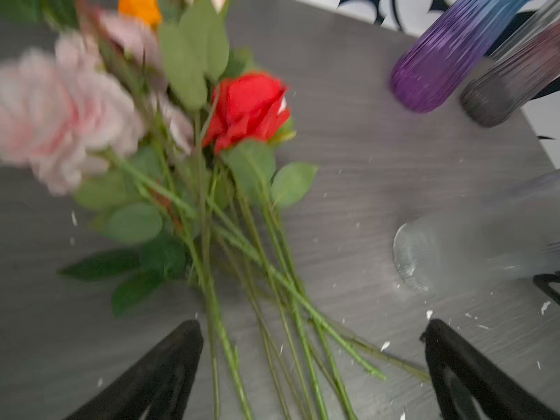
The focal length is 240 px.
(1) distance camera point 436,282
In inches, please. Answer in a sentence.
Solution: Point 436,282 sits 9.7 in from the camera.
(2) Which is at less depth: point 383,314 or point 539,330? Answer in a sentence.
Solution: Of point 539,330 and point 383,314, the one nearer the lens is point 383,314.
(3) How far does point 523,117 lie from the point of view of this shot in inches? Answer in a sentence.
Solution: Point 523,117 appears at a camera distance of 19.9 in.
